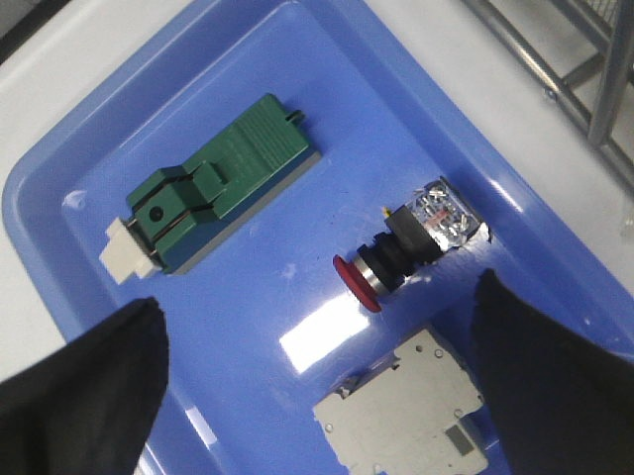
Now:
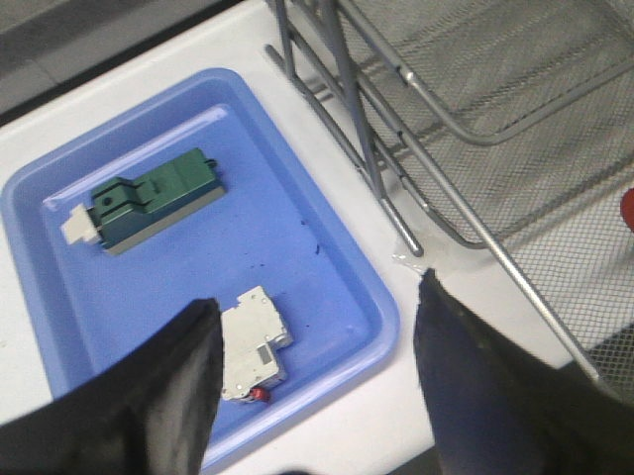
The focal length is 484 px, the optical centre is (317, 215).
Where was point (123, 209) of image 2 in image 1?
[183, 224]
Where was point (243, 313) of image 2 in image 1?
[408, 376]
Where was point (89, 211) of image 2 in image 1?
[133, 227]
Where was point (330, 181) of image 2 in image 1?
[490, 111]
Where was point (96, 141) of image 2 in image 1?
[108, 102]
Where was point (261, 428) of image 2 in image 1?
out of view
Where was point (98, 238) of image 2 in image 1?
[157, 269]
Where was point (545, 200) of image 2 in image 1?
out of view
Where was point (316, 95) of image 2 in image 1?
out of view
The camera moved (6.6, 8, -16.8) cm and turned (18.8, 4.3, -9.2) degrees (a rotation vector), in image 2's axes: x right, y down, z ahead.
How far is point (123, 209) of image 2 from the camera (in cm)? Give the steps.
Match in image 1: (183, 224)
Lens distortion: small
Without the rotation = (183, 224) rotated by (-18.8, -4.3, 9.2) degrees = (121, 364)
Shift in y = 364 - 209 = 155 px
Pixels from centre = 364 - 215 = 149 px
Depth = (focal length * move down - pixels from centre * move ahead) / shift = (484 * 8 - 149 * (-16.8)) / 155 = (3872 - (-2503.2)) / 155 = 6375.2 / 155 = 41.1 cm
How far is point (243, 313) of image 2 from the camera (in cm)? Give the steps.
Match in image 1: (408, 376)
Lens distortion: small
Without the rotation = (408, 376) rotated by (-18.8, -4.3, 9.2) degrees = (339, 592)
Shift in y = 592 - 313 = 279 px
Pixels from centre = 592 - 215 = 377 px
Depth = (focal length * move down - pixels from centre * move ahead) / shift = (484 * 8 - 377 * (-16.8)) / 279 = (3872 - (-6333.6)) / 279 = 10205.6 / 279 = 36.6 cm
